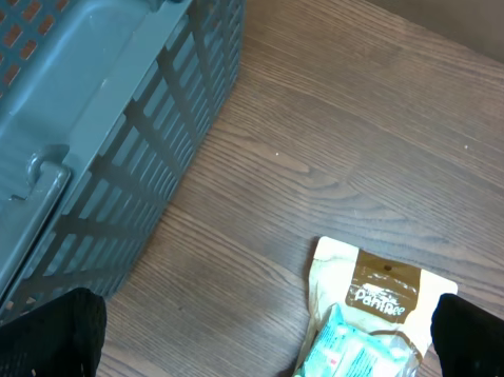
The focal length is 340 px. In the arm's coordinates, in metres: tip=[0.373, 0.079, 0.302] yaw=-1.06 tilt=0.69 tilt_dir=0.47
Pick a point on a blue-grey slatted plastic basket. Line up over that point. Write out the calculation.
Blue-grey slatted plastic basket: at (79, 85)
Going straight down, the gripper lands at: (254, 278)
Offset right in the image ≈ -0.224 m
Offset up in the image ≈ 0.232 m
Image right, in the arm's axes = (cos(yaw), sin(yaw)) = (cos(-1.06), sin(-1.06)) = (0.489, -0.872)
Image up, in the arm's axes = (-sin(yaw), cos(yaw)) = (0.872, 0.489)
Move = offset right × image right + offset up × image up = -0.224 × (0.489, -0.872) + 0.232 × (0.872, 0.489) = (0.093, 0.309) m
New position = tip + move = (0.373, 0.079) + (0.093, 0.309) = (0.466, 0.388) m
Distance to move = √(0.093² + 0.309²) = 0.323 m
Lined up to begin with (within 0.02 m)? 0.323 ≥ 0.02, so no
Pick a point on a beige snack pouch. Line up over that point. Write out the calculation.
Beige snack pouch: at (384, 293)
Going straight down, the gripper lands at: (254, 278)
Offset right in the image ≈ 0.135 m
Offset up in the image ≈ -0.014 m
Image right, in the arm's axes = (cos(yaw), sin(yaw)) = (cos(-1.06), sin(-1.06)) = (0.489, -0.872)
Image up, in the arm's axes = (-sin(yaw), cos(yaw)) = (0.872, 0.489)
Move = offset right × image right + offset up × image up = 0.135 × (0.489, -0.872) + (-0.014) × (0.872, 0.489) = (0.054, -0.125) m
New position = tip + move = (0.373, 0.079) + (0.054, -0.125) = (0.427, -0.046) m
Distance to move = √(0.054² + (-0.125)²) = 0.136 m
Lined up to begin with (within 0.02 m)? 0.136 ≥ 0.02, so no
